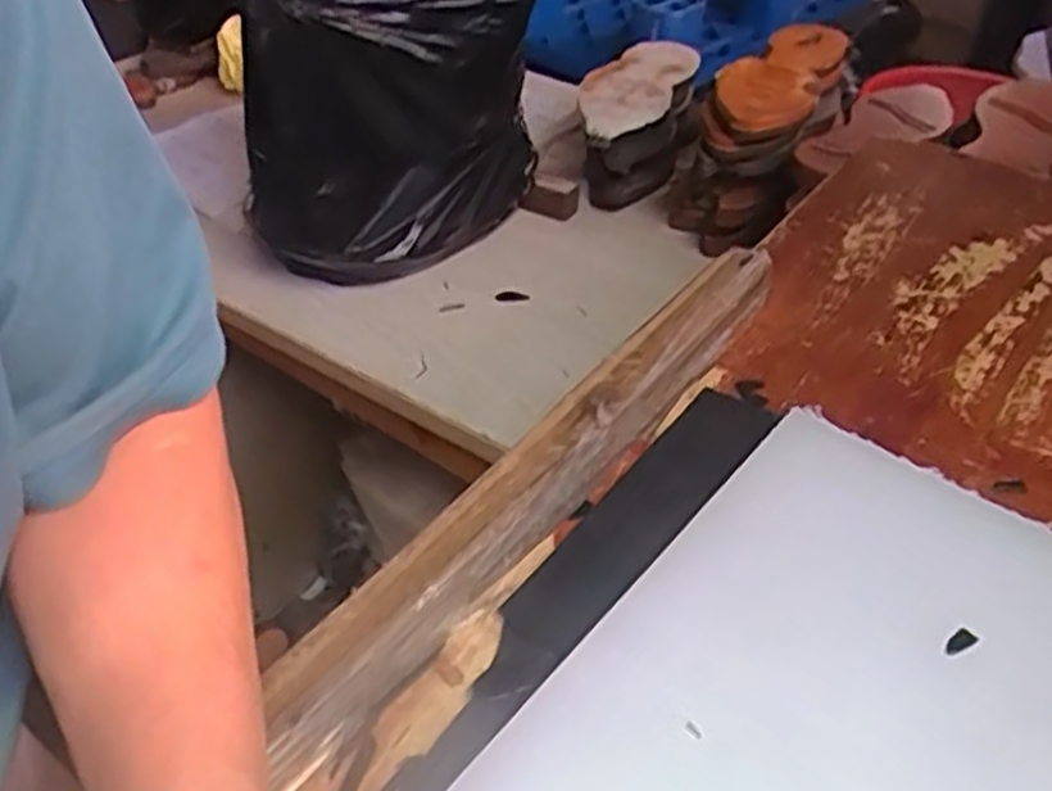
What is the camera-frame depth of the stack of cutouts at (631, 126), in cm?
112.4
